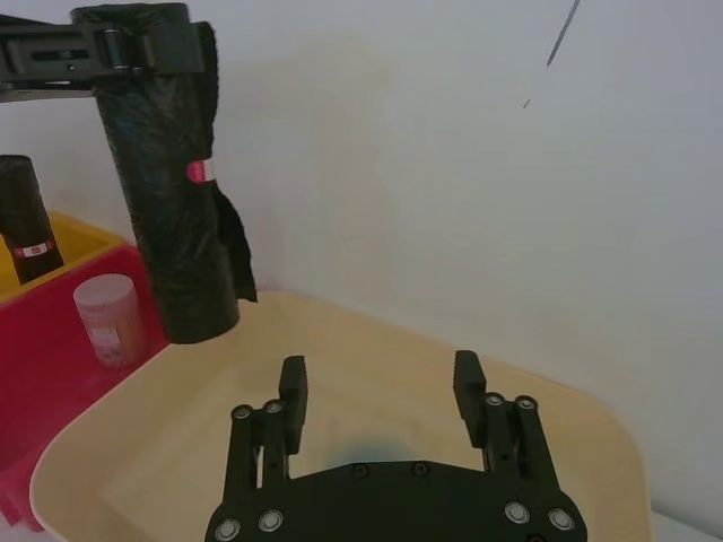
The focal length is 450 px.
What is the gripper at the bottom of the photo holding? Nothing, its jaws are open and empty.
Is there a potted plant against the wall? No, there is no potted plant in the photo.
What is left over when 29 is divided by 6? The remainder is 5.
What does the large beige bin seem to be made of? It seems to be made of plastic.
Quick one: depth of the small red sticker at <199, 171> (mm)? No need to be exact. about 208 millimeters
